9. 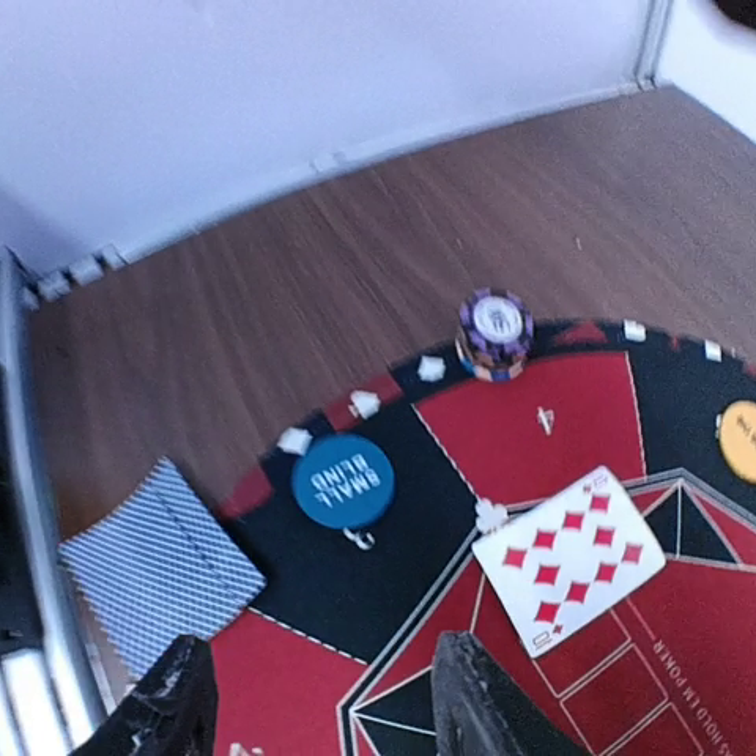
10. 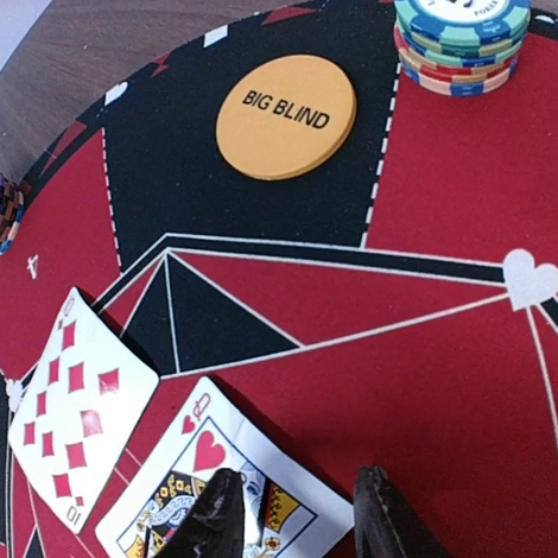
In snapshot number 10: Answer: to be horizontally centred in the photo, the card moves right.
